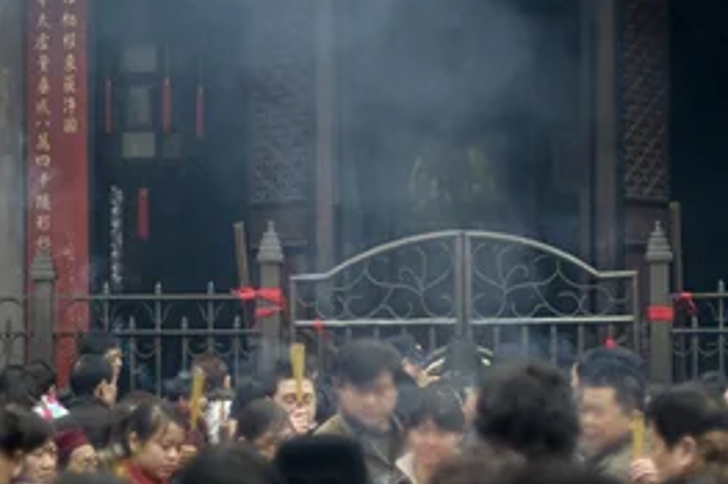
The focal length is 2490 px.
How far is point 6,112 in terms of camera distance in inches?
591

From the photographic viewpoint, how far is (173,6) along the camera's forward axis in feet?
52.1

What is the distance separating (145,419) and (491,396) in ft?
6.90

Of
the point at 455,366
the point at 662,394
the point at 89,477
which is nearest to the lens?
the point at 89,477

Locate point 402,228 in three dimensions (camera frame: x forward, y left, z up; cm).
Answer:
(1644, -26, 9)

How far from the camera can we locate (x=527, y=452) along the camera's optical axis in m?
5.66

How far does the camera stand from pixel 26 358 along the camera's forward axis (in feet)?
45.5

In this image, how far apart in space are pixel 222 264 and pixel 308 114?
8.24ft

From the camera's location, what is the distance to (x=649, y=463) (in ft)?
24.2

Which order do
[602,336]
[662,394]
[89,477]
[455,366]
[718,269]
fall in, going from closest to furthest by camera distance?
[89,477] → [662,394] → [455,366] → [602,336] → [718,269]

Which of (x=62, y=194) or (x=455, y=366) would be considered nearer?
(x=455, y=366)

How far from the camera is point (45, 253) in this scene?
14.3 m

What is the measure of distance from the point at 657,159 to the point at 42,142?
382 cm

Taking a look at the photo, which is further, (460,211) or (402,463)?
(460,211)

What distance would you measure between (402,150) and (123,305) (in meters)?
2.09

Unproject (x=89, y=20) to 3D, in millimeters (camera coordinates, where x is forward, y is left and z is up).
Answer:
(15060, 1656, 1338)

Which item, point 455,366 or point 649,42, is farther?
point 649,42

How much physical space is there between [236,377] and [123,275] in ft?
8.47

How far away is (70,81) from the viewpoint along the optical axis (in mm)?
15022

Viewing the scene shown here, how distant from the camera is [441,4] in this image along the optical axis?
629 inches

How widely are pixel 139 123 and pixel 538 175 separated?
283cm

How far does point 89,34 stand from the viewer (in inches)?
595

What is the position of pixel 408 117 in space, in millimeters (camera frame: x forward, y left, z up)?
(16111, -287, 807)
